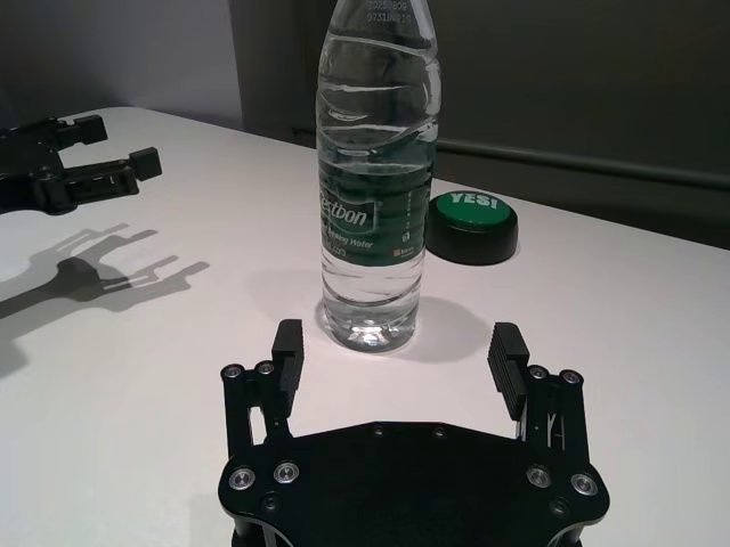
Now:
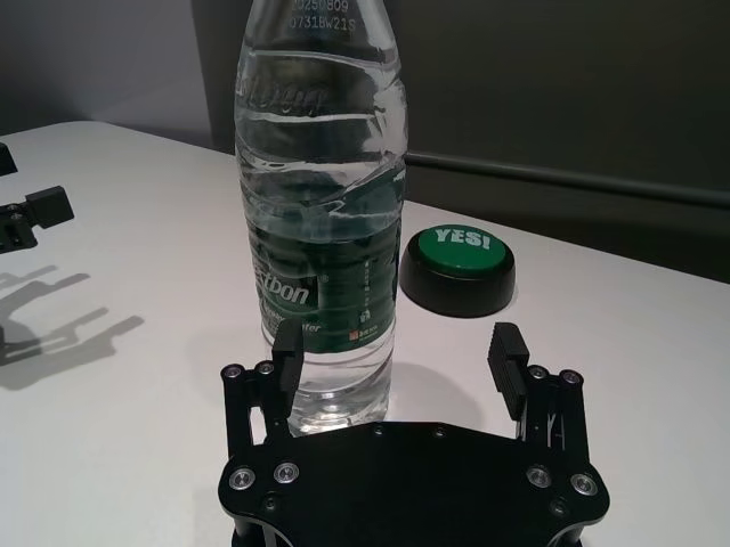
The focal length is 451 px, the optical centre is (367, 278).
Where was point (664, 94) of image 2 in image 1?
[660, 85]
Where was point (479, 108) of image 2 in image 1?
[488, 99]
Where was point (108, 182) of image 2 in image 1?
hidden
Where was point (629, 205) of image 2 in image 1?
[627, 191]
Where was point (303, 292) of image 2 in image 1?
[363, 215]
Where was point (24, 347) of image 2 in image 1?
[116, 282]
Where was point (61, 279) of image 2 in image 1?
[134, 234]
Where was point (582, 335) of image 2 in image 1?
[574, 281]
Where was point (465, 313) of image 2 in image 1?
[476, 262]
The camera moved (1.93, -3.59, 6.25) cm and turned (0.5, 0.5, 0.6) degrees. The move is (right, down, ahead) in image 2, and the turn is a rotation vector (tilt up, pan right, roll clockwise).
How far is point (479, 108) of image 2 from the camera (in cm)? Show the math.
Same point in image 1: (488, 99)
Lens distortion: small
Without the rotation = (488, 99) rotated by (-0.5, -0.5, -0.6) degrees = (482, 103)
Disparity in y = 103 − 108 = -5 px, too small to triangulate
Depth by eye ≈ 84.8 cm
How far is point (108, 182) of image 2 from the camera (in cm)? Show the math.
Same point in image 1: hidden, so can't triangulate
Depth by eye ≈ 50.2 cm
